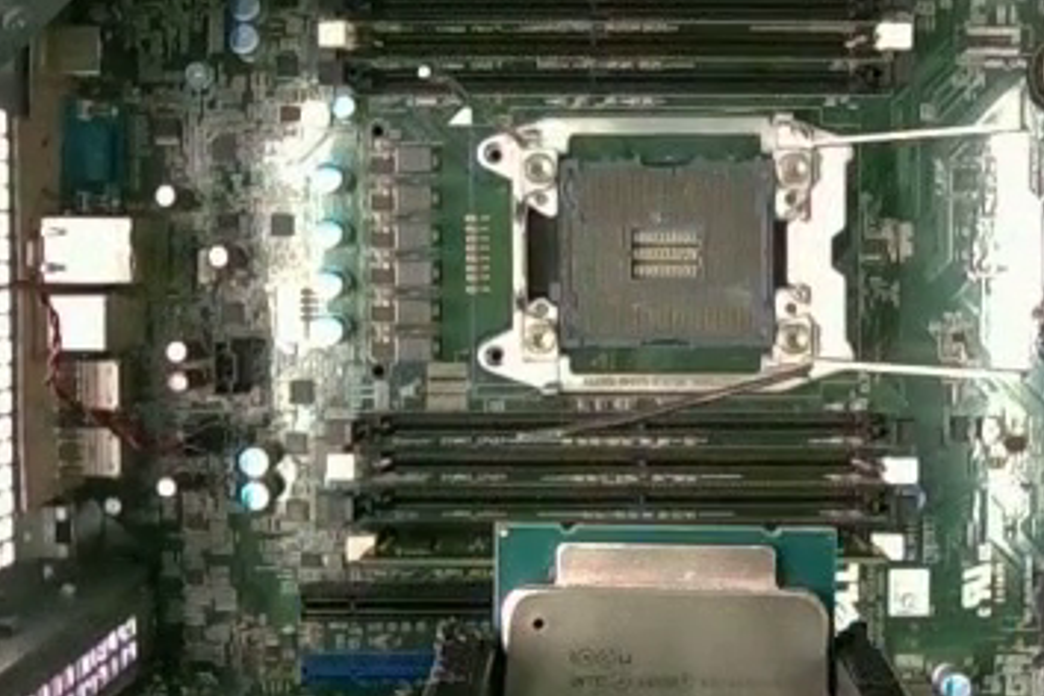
Hey, can you tell me if the empty socket is narrower than 3cm?
no
What horizontal direction, left or right, takes the empty socket to the motherboard near x=222, y=290 in this picture?
left
